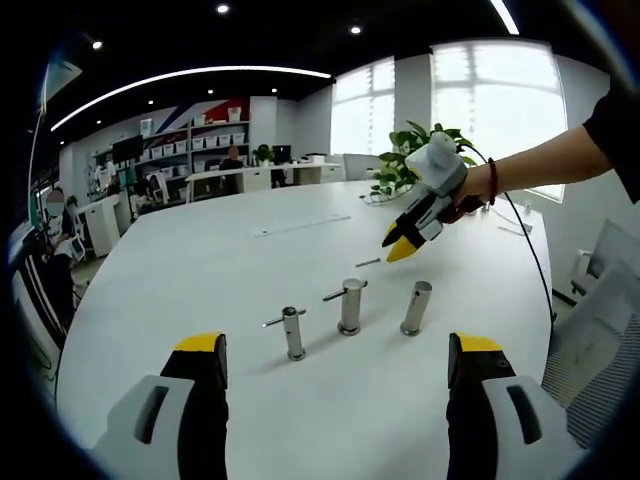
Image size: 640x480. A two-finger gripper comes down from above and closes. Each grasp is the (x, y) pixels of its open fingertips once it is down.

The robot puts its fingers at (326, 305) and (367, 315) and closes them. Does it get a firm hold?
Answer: Yes

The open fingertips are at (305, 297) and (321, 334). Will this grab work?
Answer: No

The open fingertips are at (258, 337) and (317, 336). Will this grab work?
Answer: Yes

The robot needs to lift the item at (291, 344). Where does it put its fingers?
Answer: [[260, 353], [315, 324]]

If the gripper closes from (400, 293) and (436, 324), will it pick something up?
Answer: Yes

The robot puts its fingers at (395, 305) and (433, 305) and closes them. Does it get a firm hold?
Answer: Yes

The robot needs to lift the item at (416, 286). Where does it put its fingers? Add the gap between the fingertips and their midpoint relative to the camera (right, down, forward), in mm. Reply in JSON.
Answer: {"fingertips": [[399, 302], [434, 313]], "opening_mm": 41, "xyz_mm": [92, 71, 212]}

